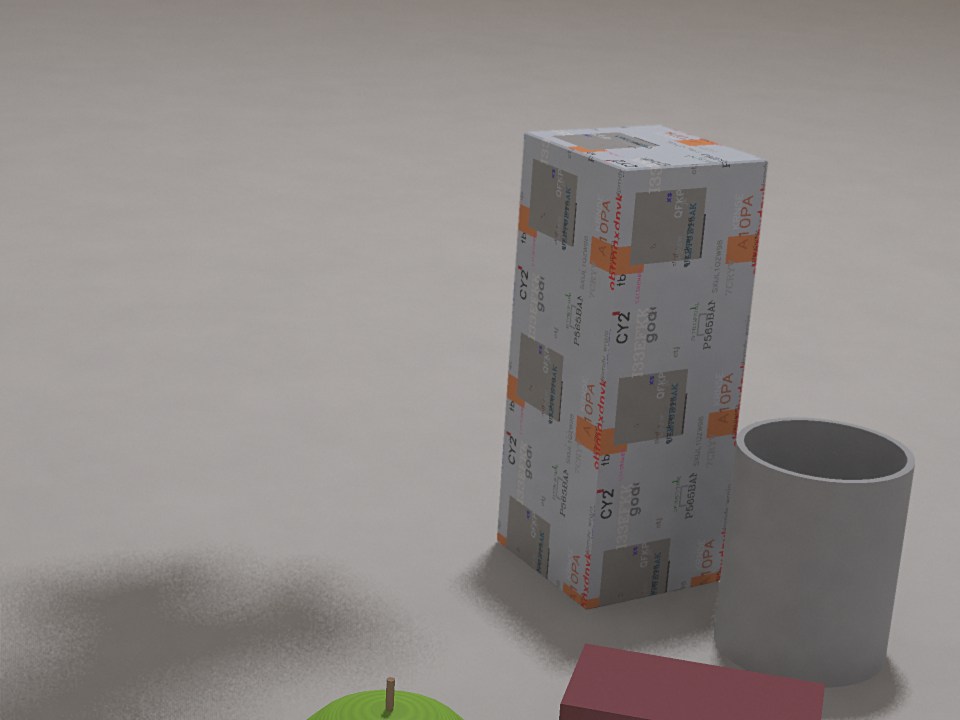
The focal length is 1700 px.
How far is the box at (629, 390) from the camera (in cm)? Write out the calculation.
True size: about 20.6 cm
Edge pixels: (615, 603), (647, 126)
Size in pixels = sqrt((647 - 615)^2 + (603 - 126)^2) = 478 px
Distance from the camera = focal length * true size / size in pixels = 1700 * 20.6 / 478 = 73.3 cm
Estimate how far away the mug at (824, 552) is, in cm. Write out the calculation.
True size: about 6.8 cm
Edge pixels: (725, 537), (899, 564)
Size in pixels = sqrt((899 - 725)^2 + (564 - 537)^2) = 176 px
Distance from the camera = focal length * true size / size in pixels = 1700 * 6.8 / 176 = 65.7 cm
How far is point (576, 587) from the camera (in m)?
0.723
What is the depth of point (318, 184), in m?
1.450
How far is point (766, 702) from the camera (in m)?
0.544
